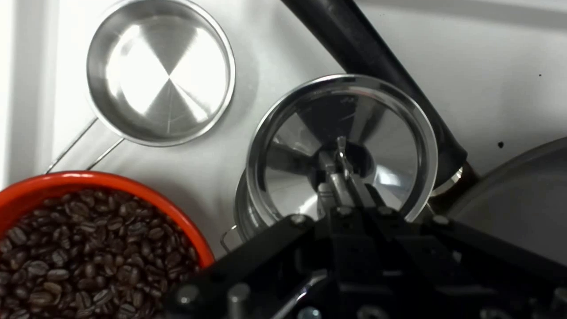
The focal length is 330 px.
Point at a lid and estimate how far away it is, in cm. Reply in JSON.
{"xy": [349, 105], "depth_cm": 17.4}
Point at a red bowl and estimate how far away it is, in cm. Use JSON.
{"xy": [24, 195], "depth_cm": 19.1}
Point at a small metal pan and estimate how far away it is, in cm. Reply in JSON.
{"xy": [512, 205], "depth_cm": 25.7}
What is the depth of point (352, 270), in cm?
9.0
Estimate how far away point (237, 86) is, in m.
0.243
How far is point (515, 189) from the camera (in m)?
0.252
